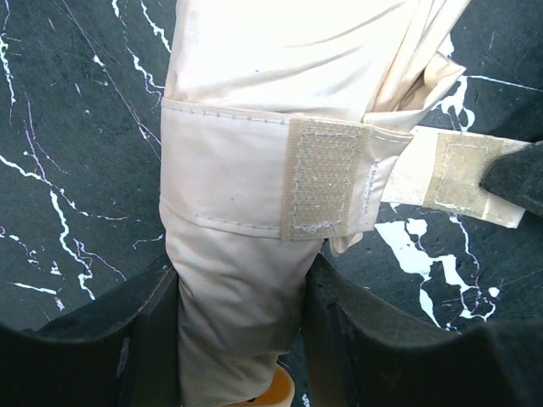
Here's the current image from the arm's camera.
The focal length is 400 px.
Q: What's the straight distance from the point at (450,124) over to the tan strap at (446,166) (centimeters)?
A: Straight line: 1.6 cm.
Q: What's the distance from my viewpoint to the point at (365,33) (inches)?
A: The camera is 3.5 in from the point at (365,33).
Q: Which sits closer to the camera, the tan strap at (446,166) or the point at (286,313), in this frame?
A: The point at (286,313) sits closer.
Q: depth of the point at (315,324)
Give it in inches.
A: 4.5 in from the camera.
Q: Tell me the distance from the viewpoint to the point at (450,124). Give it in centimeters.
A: It's roughly 14.5 cm from the lens.
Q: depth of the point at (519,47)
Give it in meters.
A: That's 0.140 m.
